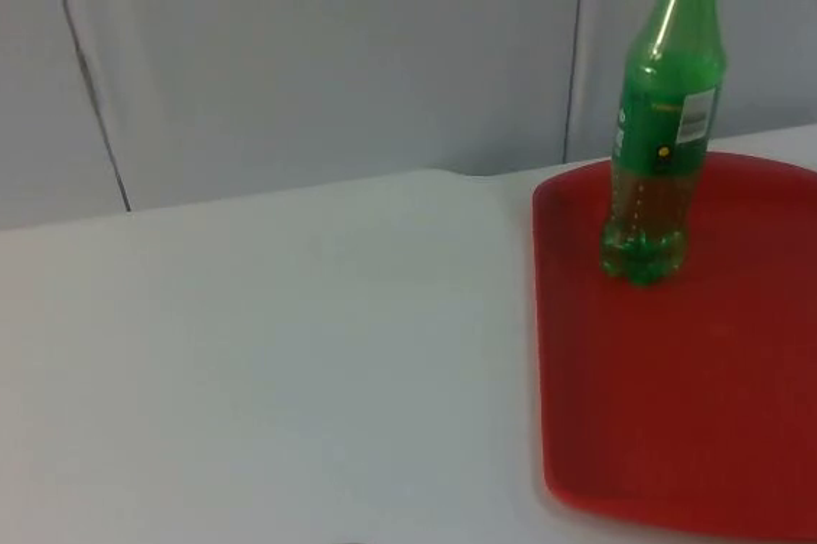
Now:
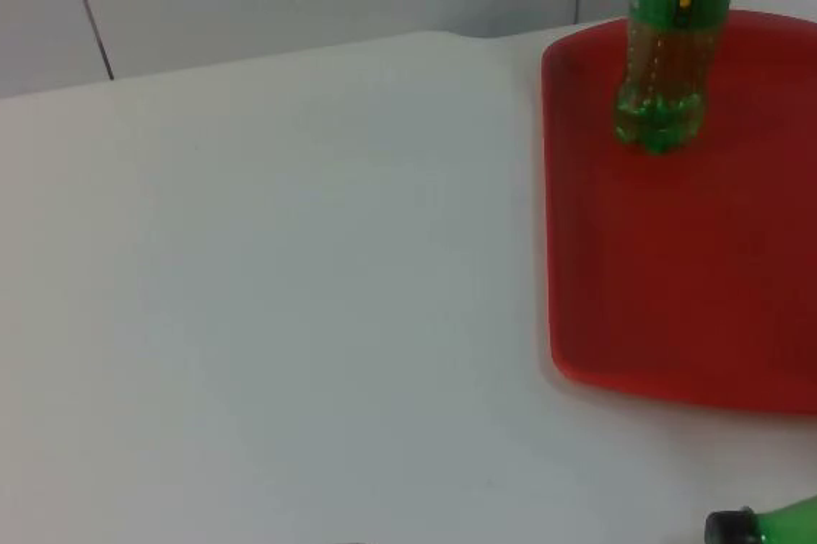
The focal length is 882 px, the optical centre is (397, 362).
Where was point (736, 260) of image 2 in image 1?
[721, 388]
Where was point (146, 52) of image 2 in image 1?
[162, 187]
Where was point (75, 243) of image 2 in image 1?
[87, 366]
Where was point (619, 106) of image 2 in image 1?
[605, 241]
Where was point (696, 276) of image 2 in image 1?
[682, 403]
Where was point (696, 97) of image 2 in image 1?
[678, 234]
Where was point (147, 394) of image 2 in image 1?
[151, 515]
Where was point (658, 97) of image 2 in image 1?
[642, 233]
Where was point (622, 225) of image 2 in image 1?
[611, 353]
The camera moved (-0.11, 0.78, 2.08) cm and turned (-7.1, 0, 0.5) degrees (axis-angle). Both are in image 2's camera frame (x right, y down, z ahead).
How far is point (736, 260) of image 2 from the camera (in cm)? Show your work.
Same point in image 1: (721, 388)
Lens distortion: small
Without the rotation = (721, 388) rotated by (7.1, 0, -0.5) degrees = (722, 276)
Shift in y = 276 - 260 = 16 px
Pixels from centre = 276 - 362 = -86 px
Depth = (focal length * move down - pixels from centre * move ahead) / shift = (882 * 0.78 - (-86) * 2.08) / 16 = (687.96 - (-178.88)) / 16 = 866.84 / 16 = 54.2 cm
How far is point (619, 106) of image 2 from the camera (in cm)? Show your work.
Same point in image 1: (605, 241)
Lens distortion: small
Without the rotation = (605, 241) rotated by (7.1, 0, -0.5) degrees = (609, 125)
Shift in y = 125 - 106 = 19 px
Pixels from centre = 125 - 362 = -237 px
Depth = (focal length * move down - pixels from centre * move ahead) / shift = (882 * 0.78 - (-237) * 2.08) / 19 = (687.96 - (-492.96)) / 19 = 1180.92 / 19 = 62.2 cm
